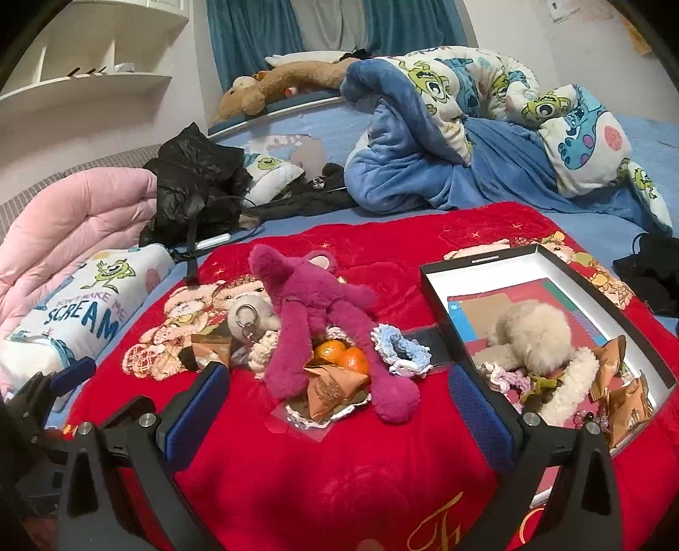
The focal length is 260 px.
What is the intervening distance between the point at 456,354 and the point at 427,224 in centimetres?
42.6

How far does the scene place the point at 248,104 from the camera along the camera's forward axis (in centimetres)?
94.5

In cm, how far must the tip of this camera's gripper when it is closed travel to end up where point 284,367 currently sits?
9.1

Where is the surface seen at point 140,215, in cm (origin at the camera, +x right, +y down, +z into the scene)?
(-82.2, -29.7, 82.3)

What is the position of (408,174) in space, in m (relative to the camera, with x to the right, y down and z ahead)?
(0.206, -0.333, 0.705)

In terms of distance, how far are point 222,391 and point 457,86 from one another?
3.174 ft

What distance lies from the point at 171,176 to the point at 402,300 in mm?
975

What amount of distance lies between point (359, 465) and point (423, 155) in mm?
813

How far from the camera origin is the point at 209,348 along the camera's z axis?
27.5cm

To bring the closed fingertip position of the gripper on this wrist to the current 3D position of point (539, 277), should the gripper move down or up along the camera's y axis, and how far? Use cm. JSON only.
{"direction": "up", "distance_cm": 5.1}

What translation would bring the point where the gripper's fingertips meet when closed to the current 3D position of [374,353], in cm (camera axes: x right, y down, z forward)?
(3.2, 2.4, 10.2)

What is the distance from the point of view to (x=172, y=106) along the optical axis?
42.09 inches

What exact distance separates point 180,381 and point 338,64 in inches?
49.74

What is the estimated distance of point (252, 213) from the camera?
950mm

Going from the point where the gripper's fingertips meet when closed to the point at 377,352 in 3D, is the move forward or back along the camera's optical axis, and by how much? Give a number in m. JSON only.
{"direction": "forward", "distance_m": 0.102}

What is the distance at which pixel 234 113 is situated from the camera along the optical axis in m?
1.08

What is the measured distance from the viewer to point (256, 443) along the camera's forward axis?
0.646 ft

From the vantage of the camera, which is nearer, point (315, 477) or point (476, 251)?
point (315, 477)

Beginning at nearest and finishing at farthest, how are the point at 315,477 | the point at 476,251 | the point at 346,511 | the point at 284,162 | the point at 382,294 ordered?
1. the point at 346,511
2. the point at 315,477
3. the point at 382,294
4. the point at 476,251
5. the point at 284,162

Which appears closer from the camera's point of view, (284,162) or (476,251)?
(476,251)

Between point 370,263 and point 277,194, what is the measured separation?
31.73 inches

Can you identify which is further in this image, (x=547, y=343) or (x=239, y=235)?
(x=239, y=235)

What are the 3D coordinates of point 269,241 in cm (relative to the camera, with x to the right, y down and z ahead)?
(-17.9, -11.9, 65.7)

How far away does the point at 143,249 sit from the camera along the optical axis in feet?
2.03

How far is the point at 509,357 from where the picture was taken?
0.18 metres

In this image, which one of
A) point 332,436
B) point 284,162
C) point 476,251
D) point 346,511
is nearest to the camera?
point 346,511

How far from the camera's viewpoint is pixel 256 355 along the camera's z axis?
240mm
